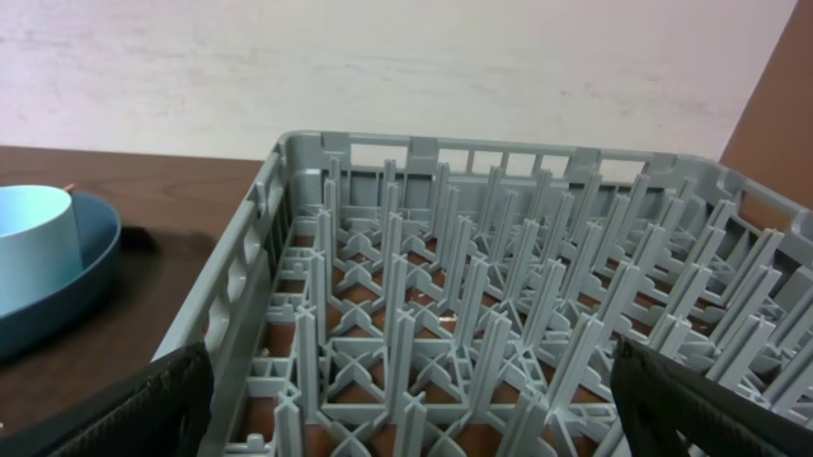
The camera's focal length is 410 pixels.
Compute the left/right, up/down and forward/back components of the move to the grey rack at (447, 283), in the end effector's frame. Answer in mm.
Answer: right by 36, down by 117, forward by 225
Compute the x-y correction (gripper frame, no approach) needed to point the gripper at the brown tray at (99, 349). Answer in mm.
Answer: left by 215, down by 128
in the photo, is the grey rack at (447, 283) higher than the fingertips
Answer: yes
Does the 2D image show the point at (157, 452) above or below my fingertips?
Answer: below
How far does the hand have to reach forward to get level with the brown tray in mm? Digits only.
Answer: 153
